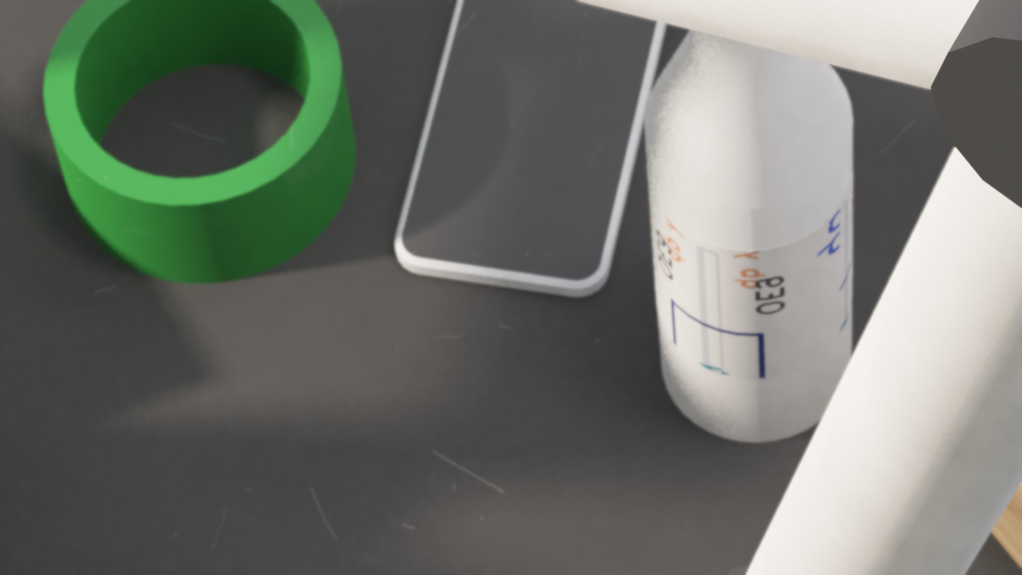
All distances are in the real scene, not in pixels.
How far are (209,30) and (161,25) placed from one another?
0.017 m

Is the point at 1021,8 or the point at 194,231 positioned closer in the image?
the point at 1021,8

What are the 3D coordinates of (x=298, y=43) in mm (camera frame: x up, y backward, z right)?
(79, -1373, -69)

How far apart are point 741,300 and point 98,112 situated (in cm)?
25.4

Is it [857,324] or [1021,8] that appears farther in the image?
[857,324]

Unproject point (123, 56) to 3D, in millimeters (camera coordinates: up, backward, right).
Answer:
(76, -1392, -127)

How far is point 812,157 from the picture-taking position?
120.7 centimetres

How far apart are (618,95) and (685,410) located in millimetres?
118

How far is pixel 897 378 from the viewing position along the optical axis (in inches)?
36.36

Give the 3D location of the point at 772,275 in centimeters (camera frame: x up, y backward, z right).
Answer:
(0.4, -124.3, 7.7)

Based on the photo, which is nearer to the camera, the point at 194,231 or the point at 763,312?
the point at 763,312

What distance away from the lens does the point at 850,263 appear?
1.283 metres

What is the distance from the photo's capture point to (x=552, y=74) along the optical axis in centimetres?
139.5

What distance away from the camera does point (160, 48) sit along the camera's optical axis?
1.402m

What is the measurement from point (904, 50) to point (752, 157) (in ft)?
1.254

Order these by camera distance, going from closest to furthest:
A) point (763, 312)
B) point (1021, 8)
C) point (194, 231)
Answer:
point (1021, 8) < point (763, 312) < point (194, 231)

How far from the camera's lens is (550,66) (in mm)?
1397

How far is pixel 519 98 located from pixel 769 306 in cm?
16.7

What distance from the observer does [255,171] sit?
1.336 metres

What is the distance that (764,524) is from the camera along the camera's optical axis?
1.314 m

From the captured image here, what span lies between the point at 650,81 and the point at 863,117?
0.233ft

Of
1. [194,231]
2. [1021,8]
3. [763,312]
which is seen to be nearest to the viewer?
[1021,8]

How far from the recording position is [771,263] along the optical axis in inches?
48.73
